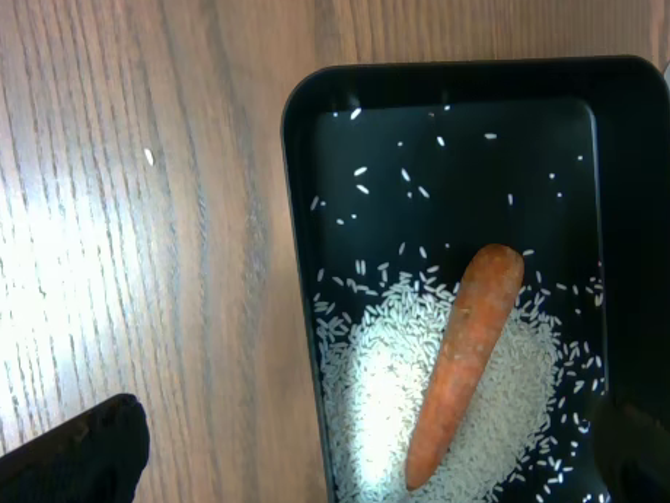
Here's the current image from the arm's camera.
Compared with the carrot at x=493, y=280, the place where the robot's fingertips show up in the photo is lower.
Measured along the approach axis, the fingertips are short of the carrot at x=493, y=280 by 0.123 metres.
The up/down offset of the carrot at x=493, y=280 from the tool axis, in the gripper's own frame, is 0.038 metres down.
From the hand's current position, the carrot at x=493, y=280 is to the right.
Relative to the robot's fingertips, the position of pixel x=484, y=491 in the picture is lower.
